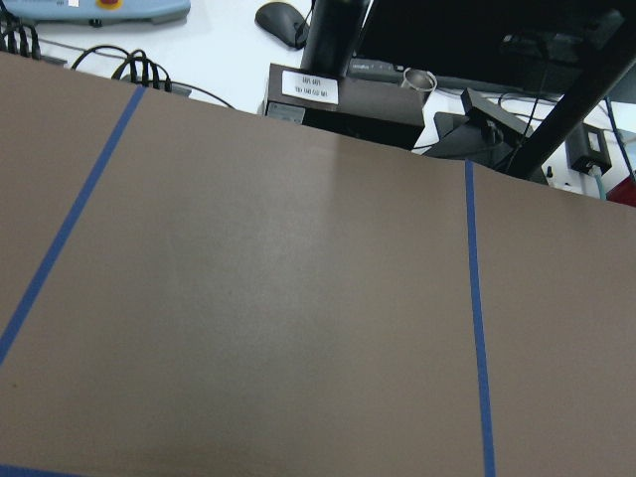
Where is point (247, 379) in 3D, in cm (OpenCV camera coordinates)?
(-5.5, 11.2, 36.0)

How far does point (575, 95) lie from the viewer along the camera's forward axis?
559 millimetres

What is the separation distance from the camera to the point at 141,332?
0.359m

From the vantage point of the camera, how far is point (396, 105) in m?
0.518

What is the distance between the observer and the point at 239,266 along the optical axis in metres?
0.398

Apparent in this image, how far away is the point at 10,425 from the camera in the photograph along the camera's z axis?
0.316 m

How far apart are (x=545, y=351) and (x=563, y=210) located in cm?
16.4

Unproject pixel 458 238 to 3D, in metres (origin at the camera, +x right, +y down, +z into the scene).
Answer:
(0.139, 0.002, 0.455)

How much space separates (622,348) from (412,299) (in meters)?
0.212

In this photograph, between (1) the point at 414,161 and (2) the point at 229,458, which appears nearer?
(2) the point at 229,458

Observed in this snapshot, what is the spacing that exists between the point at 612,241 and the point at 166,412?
469 mm

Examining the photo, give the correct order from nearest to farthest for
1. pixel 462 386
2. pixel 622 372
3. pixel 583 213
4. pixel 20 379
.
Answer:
pixel 20 379 < pixel 462 386 < pixel 622 372 < pixel 583 213

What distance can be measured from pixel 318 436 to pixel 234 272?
0.489ft

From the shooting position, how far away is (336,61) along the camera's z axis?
0.521 metres

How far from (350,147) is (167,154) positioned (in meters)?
0.182

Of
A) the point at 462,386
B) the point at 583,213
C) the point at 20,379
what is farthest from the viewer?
the point at 583,213

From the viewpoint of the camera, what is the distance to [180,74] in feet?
2.105

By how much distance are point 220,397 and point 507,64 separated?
0.494m

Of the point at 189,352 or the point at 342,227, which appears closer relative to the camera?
the point at 189,352

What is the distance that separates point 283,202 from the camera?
43.4 centimetres

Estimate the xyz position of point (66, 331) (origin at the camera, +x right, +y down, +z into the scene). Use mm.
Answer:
(-192, 72, 349)

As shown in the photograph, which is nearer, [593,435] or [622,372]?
[593,435]

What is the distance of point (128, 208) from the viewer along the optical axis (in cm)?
40.2
